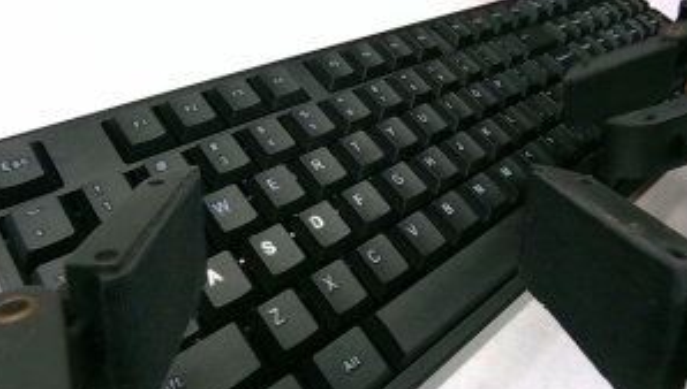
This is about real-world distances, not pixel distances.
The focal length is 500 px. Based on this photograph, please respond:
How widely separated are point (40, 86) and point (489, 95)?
19.0 cm

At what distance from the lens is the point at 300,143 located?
0.597 ft

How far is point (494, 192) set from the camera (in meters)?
0.194

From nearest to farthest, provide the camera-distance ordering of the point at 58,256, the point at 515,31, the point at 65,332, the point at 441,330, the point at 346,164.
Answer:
the point at 65,332 → the point at 58,256 → the point at 441,330 → the point at 346,164 → the point at 515,31

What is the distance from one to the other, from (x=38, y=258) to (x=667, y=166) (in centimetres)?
19.5

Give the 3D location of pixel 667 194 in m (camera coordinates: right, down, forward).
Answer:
(0.167, 0.000, 0.263)

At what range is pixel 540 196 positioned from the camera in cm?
9.2

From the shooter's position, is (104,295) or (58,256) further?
(58,256)

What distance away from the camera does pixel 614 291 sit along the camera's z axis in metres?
0.076

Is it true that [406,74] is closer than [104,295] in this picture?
No

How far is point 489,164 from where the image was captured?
0.210 m

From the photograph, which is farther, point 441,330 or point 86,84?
point 86,84

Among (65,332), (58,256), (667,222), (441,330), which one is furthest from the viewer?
(667,222)

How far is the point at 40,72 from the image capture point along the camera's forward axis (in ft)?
0.619

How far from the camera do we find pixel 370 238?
6.72 inches

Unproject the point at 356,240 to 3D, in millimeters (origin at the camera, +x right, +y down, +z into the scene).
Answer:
(4, 15, 166)

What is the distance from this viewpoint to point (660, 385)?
7.1 centimetres

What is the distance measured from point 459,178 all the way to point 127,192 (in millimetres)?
121

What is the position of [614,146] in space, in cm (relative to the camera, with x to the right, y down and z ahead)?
(8.9, -1.6, 16.7)

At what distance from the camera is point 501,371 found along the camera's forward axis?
0.173 m

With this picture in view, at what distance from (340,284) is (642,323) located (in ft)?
0.298

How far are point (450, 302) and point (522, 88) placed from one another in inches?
5.14
